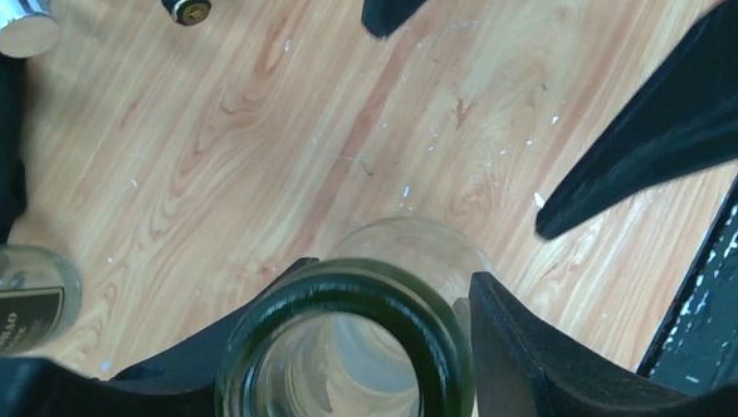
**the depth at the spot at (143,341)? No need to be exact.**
about 43 cm

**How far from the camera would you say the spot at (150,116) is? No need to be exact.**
about 45 cm

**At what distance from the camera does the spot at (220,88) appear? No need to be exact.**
about 44 cm

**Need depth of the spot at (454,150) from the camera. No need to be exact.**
about 42 cm

